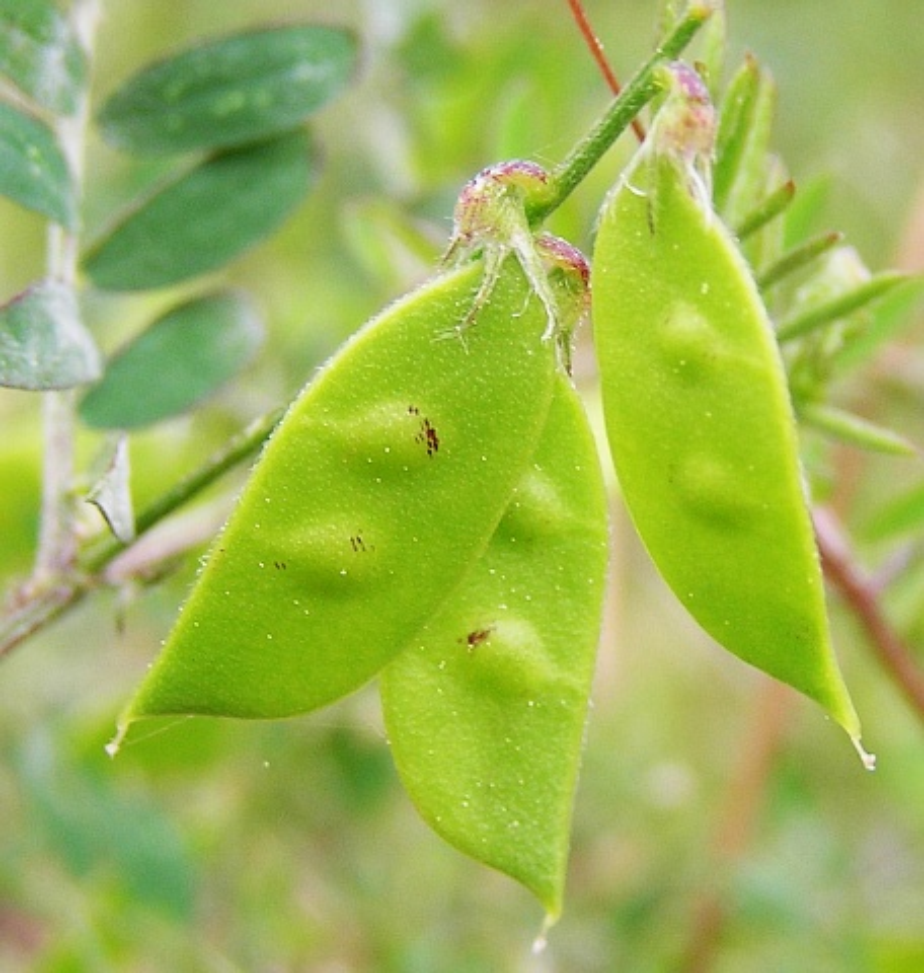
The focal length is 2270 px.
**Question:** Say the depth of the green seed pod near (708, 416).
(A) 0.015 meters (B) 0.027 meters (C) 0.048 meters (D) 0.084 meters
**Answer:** D

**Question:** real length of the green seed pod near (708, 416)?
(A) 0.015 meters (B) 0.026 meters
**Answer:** B

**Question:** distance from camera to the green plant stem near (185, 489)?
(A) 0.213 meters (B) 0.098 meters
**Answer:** B

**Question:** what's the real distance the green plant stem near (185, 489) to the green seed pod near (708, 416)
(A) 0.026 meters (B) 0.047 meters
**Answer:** A

